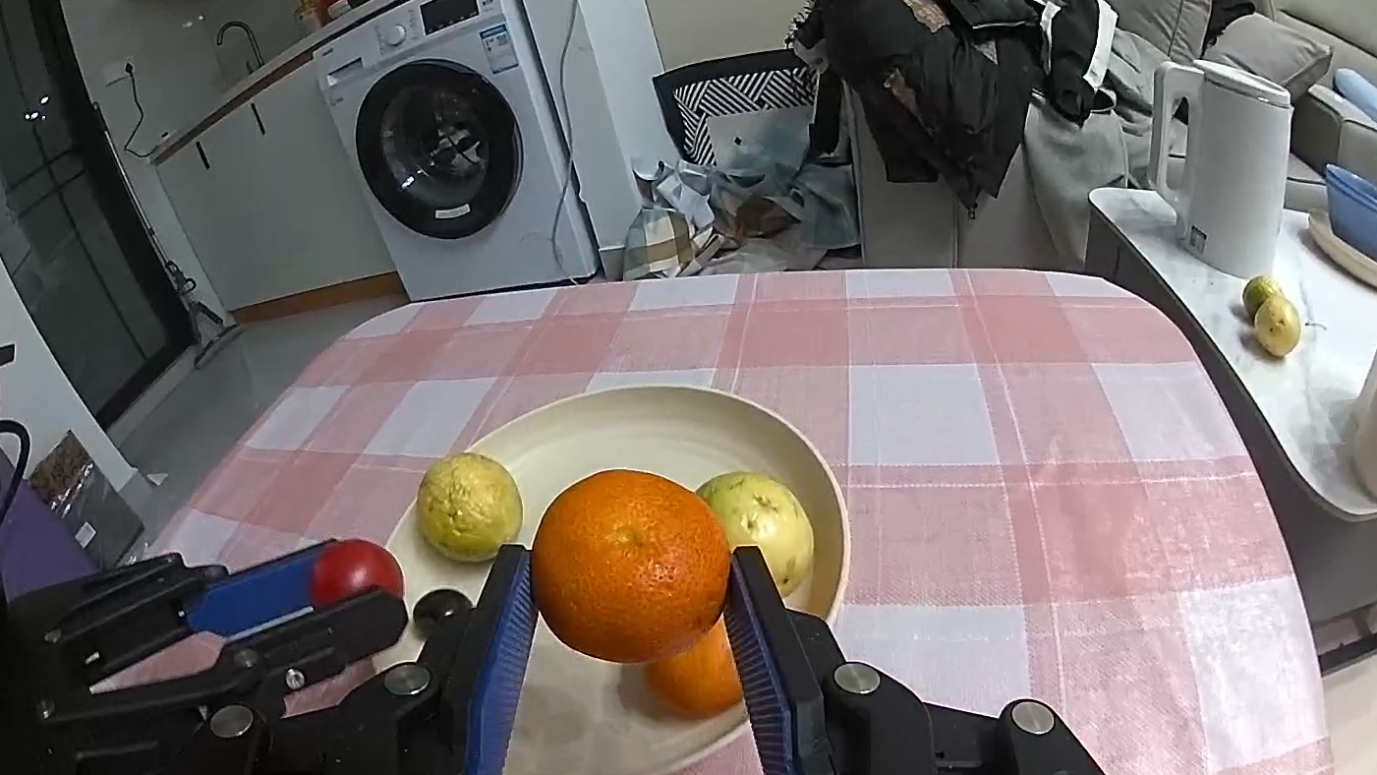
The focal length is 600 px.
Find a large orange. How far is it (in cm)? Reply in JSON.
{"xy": [630, 557], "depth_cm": 10.8}
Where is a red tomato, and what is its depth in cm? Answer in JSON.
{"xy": [352, 566], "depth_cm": 14.8}
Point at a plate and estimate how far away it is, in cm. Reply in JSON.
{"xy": [592, 726], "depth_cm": 19.5}
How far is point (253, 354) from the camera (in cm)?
199.6
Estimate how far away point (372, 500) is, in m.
0.339
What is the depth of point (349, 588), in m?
0.143
